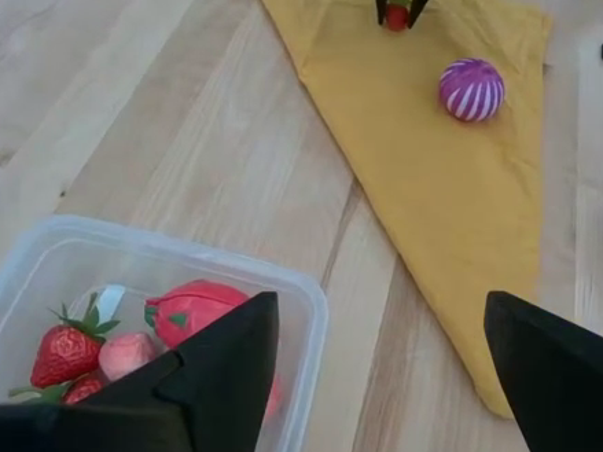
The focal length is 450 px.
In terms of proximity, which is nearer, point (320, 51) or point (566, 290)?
point (566, 290)

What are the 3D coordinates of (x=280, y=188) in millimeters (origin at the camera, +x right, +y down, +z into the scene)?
(-14, -28, 338)

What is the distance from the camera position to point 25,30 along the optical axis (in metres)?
0.386

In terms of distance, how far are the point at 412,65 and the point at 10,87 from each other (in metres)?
0.327

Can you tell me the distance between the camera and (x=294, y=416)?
221mm

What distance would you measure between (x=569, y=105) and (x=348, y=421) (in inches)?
14.18

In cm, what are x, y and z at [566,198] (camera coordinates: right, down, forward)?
(22.6, -2.4, 35.7)

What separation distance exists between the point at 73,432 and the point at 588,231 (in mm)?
398

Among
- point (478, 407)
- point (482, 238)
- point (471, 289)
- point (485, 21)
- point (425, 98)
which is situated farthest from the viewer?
point (485, 21)

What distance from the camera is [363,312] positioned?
11.70 inches

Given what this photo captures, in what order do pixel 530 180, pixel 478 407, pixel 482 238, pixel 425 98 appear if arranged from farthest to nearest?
pixel 425 98, pixel 530 180, pixel 482 238, pixel 478 407

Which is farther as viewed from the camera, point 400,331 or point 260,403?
point 400,331

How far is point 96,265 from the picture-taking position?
0.298 metres

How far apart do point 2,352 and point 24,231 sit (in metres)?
0.090

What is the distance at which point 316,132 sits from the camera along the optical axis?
14.34 inches

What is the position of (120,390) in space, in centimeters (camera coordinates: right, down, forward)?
(-2.5, 2.3, 6.3)

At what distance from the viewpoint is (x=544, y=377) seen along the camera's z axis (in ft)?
0.251

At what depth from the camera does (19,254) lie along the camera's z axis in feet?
0.816

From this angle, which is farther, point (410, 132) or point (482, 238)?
point (410, 132)

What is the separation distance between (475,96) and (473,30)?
121mm

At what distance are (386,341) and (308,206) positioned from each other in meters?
0.113

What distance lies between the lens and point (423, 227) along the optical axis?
0.324 meters

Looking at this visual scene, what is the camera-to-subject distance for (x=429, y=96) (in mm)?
385
